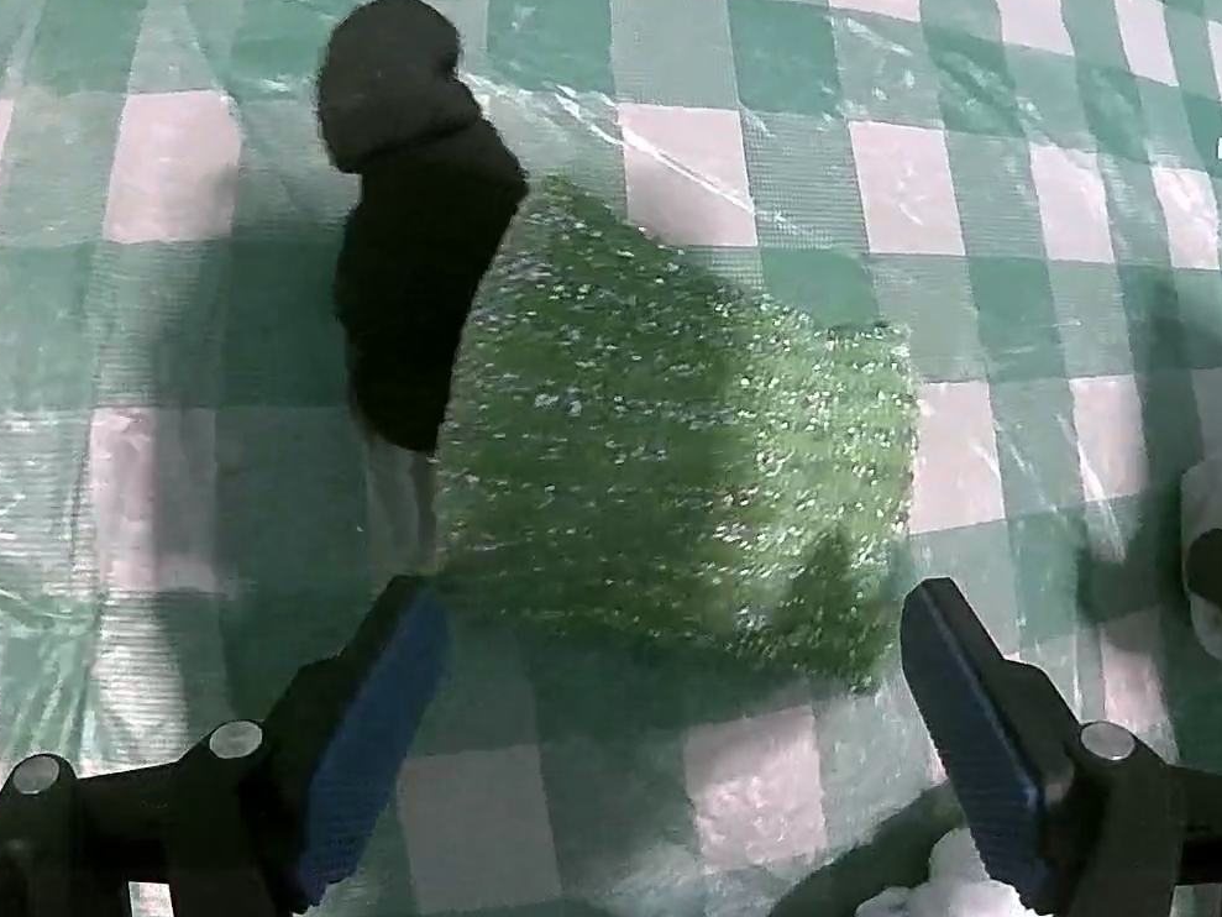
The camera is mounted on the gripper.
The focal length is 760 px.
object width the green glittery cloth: 66 millimetres
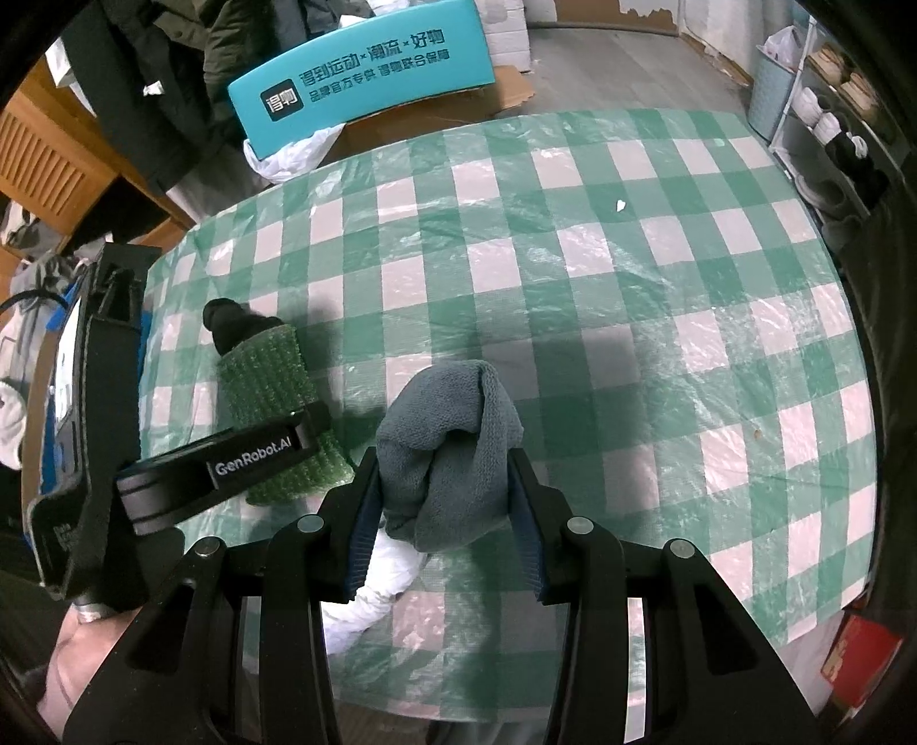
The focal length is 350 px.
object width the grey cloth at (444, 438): 41 millimetres
